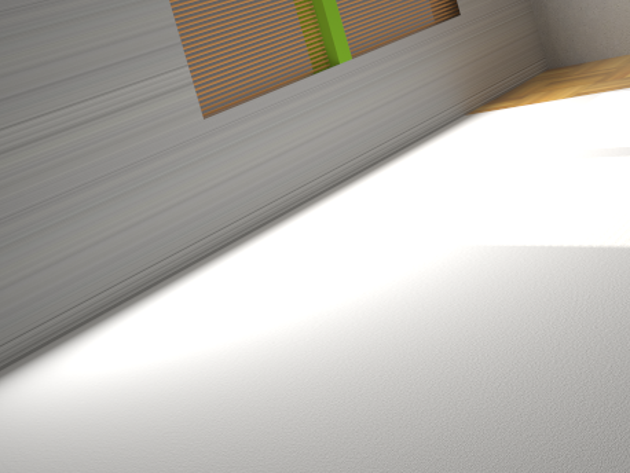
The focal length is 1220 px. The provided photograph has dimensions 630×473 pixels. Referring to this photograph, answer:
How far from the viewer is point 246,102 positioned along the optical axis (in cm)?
666

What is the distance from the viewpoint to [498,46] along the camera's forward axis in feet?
29.0

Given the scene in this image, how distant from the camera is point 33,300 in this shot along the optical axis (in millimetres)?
5504

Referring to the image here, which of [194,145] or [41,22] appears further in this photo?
[194,145]

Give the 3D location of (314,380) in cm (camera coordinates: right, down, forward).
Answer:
(0, 46, 407)

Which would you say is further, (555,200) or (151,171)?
(151,171)

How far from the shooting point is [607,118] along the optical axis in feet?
22.4

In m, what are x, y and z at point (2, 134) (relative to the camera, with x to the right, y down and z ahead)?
(-1.37, -0.45, 5.42)

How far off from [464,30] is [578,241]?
4.07 meters

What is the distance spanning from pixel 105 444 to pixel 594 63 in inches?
236

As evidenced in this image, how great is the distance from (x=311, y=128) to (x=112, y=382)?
2738mm

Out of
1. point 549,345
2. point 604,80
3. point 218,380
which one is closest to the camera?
point 549,345

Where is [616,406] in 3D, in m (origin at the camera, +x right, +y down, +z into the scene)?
(0.78, 0.43, 3.19)

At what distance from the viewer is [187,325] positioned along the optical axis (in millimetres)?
5185

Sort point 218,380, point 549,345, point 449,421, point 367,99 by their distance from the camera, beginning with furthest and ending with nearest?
point 367,99, point 218,380, point 549,345, point 449,421

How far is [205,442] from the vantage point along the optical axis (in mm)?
3832

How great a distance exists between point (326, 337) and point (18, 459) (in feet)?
3.61

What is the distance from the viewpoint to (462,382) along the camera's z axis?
3.66m

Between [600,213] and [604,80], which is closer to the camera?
[600,213]

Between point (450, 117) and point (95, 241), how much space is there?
323 cm

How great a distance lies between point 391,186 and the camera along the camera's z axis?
675 cm

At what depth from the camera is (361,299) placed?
4.81 m

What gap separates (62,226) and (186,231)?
778mm
